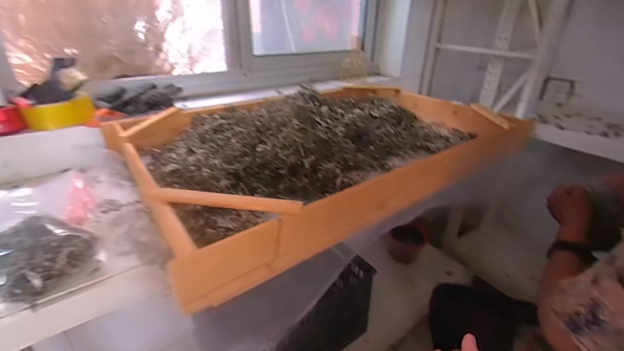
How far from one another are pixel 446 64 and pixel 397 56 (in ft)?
1.242

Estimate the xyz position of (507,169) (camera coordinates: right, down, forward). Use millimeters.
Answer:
(853, -25, 1392)

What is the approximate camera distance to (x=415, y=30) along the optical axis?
121.3 centimetres

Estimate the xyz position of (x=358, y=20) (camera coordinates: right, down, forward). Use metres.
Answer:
(0.184, -0.612, 1.262)

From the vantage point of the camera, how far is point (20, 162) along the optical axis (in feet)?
2.072

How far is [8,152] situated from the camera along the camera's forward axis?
619mm

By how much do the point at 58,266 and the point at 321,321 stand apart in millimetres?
809

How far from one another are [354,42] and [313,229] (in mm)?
1045

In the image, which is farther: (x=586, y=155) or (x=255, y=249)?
(x=586, y=155)

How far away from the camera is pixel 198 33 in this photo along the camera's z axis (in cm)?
100.0

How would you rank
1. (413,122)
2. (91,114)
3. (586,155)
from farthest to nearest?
(586,155)
(413,122)
(91,114)

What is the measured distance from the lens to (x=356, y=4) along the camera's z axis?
1.261 m

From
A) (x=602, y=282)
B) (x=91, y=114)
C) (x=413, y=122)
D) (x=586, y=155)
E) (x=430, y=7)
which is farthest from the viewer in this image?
(x=430, y=7)

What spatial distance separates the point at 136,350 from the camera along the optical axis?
996 mm

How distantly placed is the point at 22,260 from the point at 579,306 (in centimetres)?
75.3

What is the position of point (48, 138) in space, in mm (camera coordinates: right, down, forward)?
(-530, -74, 640)

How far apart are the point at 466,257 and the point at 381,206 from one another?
1278mm

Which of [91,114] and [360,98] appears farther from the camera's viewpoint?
[360,98]

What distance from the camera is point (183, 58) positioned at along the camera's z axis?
100.1cm

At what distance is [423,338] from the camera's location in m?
1.192

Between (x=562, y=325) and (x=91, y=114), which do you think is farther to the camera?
(x=91, y=114)

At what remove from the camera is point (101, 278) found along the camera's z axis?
0.422 meters

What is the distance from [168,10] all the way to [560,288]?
45.53 inches
